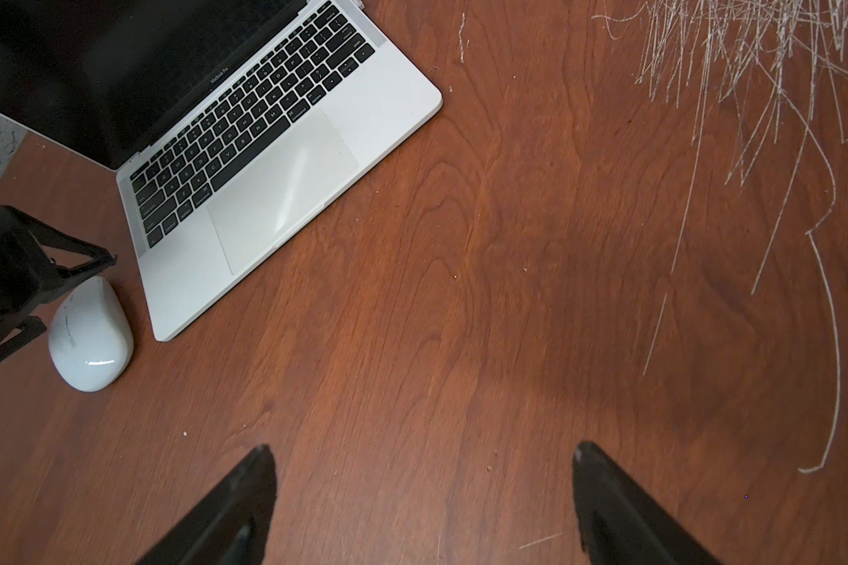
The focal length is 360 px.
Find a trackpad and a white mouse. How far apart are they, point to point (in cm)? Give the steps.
Trackpad: pixel (302, 169), depth ≈ 32.2 cm
White mouse: pixel (90, 334), depth ≈ 31.1 cm
Gap in the image plane ≈ 22.3 cm
Depth gap = 32.2 - 31.1 = 1.1 cm
Total distance = √(gap in the image plane² + depth gap²) = √(22.3² + 1.1²) = 22.3 cm
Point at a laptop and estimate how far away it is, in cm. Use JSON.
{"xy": [198, 64], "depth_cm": 37.1}
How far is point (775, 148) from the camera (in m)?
0.22
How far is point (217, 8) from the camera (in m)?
0.35
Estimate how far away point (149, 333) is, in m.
0.33
